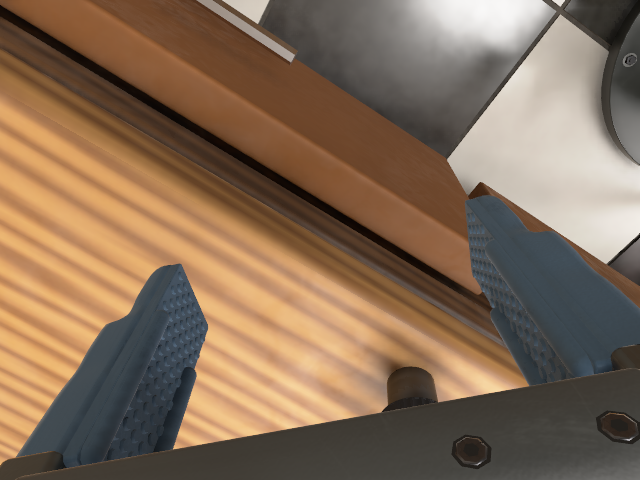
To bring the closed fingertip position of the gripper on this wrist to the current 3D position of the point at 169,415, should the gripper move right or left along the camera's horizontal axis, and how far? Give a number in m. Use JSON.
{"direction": "left", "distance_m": 0.043}

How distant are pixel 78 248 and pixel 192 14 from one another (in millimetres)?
434

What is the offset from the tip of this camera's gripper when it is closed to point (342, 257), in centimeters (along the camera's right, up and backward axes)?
(1.4, -0.3, -17.7)

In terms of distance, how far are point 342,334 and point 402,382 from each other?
0.179 feet

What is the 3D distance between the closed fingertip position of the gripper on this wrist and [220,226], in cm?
16.1

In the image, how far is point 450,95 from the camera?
97.5 centimetres

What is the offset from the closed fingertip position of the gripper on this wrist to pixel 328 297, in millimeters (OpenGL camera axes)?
(3, -31, -161)

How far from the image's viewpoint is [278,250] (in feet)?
0.995

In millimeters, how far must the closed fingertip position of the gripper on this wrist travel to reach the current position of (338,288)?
161

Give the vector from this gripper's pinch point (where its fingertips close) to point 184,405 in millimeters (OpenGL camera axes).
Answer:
(-41, -37, 27)

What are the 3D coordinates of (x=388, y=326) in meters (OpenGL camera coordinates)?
(0.049, -0.062, -0.320)

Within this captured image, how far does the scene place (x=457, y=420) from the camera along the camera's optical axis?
60mm

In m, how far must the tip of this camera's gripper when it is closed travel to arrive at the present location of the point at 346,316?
0.173

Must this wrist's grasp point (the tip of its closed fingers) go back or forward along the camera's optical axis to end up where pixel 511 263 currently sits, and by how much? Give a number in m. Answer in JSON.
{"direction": "back", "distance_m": 0.046}

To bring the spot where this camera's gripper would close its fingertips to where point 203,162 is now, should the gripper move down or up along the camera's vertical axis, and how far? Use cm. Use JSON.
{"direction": "up", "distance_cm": 6.7}

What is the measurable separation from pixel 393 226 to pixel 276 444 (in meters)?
0.428

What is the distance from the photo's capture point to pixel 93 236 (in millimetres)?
309

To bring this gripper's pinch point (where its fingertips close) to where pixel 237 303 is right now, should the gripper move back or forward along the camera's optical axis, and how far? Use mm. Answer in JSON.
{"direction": "forward", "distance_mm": 170}

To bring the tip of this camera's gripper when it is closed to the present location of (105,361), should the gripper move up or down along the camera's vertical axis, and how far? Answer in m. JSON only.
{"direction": "down", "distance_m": 0.020}

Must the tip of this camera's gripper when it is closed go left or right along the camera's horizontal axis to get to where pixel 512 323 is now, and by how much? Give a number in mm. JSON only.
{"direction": "right", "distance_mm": 47}
